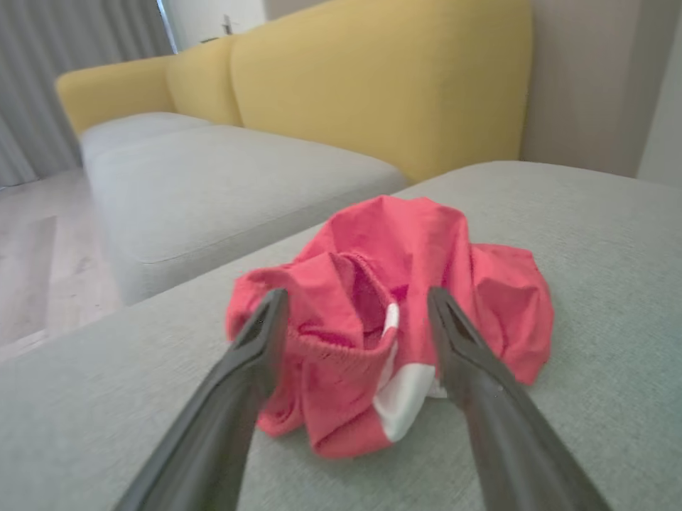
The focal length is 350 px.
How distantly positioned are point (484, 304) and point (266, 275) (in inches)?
4.79

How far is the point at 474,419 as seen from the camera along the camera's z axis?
71mm

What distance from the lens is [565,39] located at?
69.8 cm

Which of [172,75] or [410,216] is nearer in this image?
[410,216]

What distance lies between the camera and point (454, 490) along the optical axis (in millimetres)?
150

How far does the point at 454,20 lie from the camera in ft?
2.012

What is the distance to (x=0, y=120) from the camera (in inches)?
101.41

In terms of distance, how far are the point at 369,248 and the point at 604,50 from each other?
0.747 metres

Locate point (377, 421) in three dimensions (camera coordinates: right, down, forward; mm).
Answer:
(16, 73, 147)

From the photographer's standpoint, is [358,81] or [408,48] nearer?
[408,48]

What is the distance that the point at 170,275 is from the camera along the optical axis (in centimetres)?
50.5

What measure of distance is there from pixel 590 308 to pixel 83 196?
2622mm

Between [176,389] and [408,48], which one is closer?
[176,389]

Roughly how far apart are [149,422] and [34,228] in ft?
6.912

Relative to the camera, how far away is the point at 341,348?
0.132m

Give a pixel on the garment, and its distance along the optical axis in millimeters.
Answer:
(399, 240), 236 millimeters

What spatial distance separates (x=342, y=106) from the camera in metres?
0.896

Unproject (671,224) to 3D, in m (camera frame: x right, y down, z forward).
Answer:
(0.334, -0.032, 0.326)
